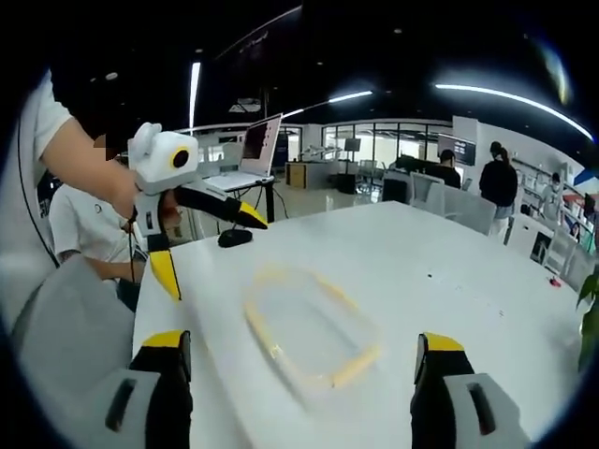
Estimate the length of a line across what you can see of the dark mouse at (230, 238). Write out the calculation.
True size ≈ 9.7 cm
Edges: (218, 241), (251, 233)
Size in the image = √((251 − 218)² + (241 − 233)²) = 34 px
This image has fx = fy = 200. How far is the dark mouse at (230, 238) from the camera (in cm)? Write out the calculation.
Depth = focal length × true size ÷ size in the image = 200 × 9.7 ÷ 34 = 57.1 cm
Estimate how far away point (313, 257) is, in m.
0.465
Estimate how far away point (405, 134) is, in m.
4.657
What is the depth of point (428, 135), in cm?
414.9
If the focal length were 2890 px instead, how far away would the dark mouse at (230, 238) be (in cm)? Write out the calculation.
Depth = focal length × true size ÷ size in the image = 2890 × 9.7 ÷ 34 = 824.5 cm
